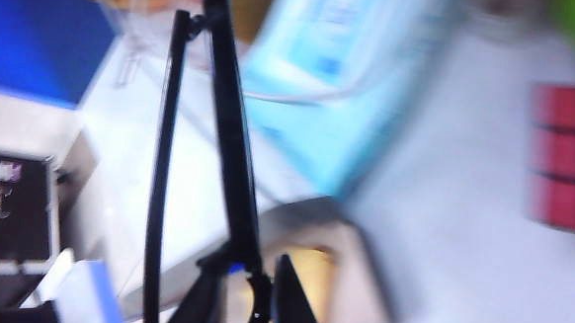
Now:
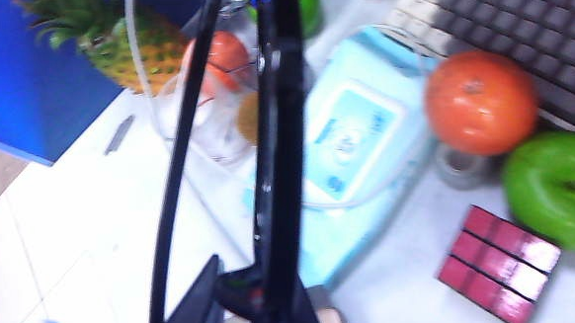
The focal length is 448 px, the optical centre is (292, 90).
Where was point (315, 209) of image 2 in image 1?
[309, 104]
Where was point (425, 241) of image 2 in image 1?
[463, 123]
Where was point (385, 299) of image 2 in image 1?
[416, 205]
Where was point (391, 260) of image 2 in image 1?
[420, 154]
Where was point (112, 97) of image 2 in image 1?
[118, 26]
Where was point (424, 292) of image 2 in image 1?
[466, 190]
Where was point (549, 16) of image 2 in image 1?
out of view
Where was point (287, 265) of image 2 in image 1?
on the gripper
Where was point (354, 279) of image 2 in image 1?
[375, 183]
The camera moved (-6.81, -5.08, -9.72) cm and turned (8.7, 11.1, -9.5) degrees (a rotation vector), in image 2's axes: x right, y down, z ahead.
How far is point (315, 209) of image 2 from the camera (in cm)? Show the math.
Match in image 1: (309, 104)
Lens distortion: small
With the camera's turn undone = (309, 104) rotated by (-8.7, -11.1, 9.5) degrees = (213, 169)
Disparity in x = 213 - 315 = -102 px
Pixels from centre = 213 - 292 = -79 px
Depth = (focal length * move right - pixels from centre * move ahead) / disparity = (448 * (-6.81) - (-79) * (-9.72)) / (-102) = (-3050.88 - 767.88) / (-102) = -3818.76 / (-102) = 37.4 cm
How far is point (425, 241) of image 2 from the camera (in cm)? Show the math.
Match in image 1: (463, 123)
Lens distortion: small
With the camera's turn undone = (463, 123) rotated by (-8.7, -11.1, 9.5) degrees = (360, 209)
Disparity in x = 360 - 425 = -65 px
Pixels from centre = 360 - 292 = 68 px
Depth = (focal length * move right - pixels from centre * move ahead) / disparity = (448 * (-6.81) - 68 * (-9.72)) / (-65) = (-3050.88 - (-660.96)) / (-65) = -2389.92 / (-65) = 36.8 cm
